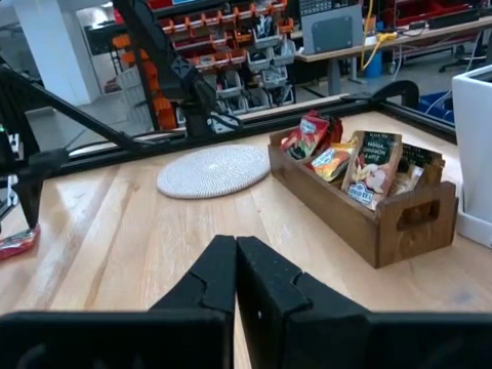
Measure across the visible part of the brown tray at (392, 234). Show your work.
Physical size ≈ 21.7 cm
Edge pixels: (280, 182), (452, 237)
Apparent size = √((452 - 280)² + (237 - 182)²) = 181 px
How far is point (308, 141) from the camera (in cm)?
43.0
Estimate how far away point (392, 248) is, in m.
0.291
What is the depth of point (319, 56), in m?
1.933
